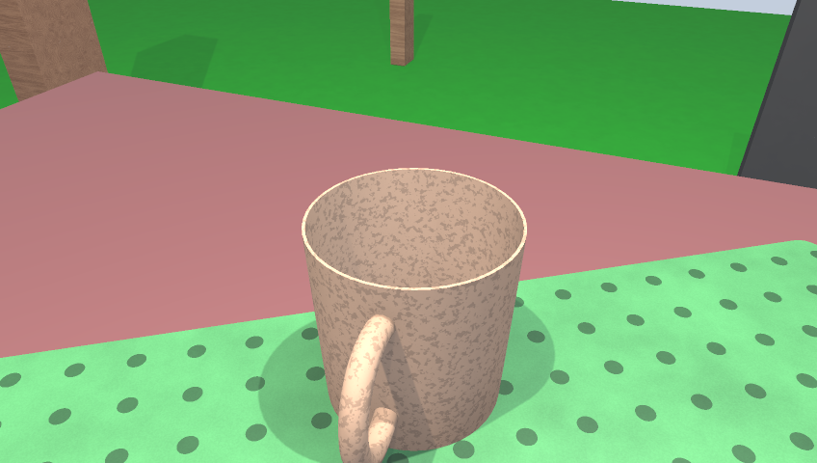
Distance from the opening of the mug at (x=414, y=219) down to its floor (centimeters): 8.4
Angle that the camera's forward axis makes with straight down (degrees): 57
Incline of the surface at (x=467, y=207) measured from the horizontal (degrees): 88
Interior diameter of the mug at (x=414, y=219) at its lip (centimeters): 8.5
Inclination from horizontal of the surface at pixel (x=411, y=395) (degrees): 88
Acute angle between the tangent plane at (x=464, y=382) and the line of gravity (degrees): 2
